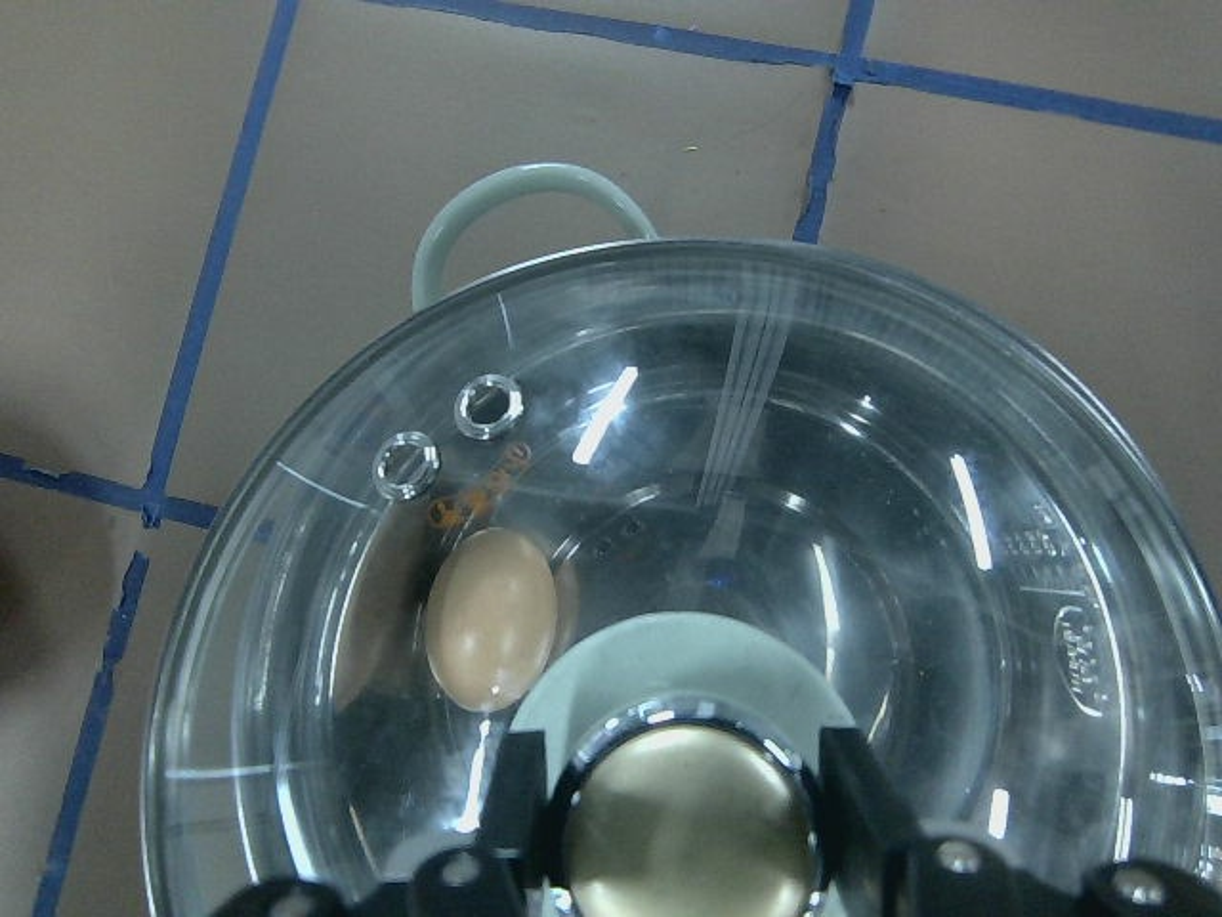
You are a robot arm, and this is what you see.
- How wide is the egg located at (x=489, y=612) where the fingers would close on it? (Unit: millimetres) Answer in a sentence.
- It's about 41mm across.
